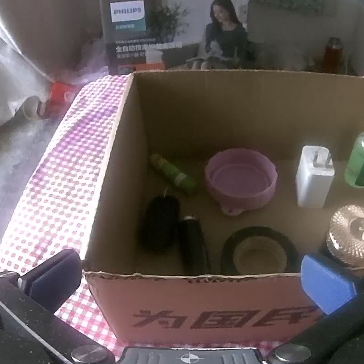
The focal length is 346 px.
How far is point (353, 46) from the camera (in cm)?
149.3
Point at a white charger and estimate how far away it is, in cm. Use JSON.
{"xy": [316, 176], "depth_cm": 29.6}
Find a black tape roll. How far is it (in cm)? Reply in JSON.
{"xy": [259, 250], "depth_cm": 27.8}
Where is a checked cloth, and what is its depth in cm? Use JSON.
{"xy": [53, 165], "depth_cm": 37.4}
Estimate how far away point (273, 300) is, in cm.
17.6
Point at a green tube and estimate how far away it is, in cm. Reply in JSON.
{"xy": [173, 174], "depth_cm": 34.1}
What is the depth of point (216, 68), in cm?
102.4
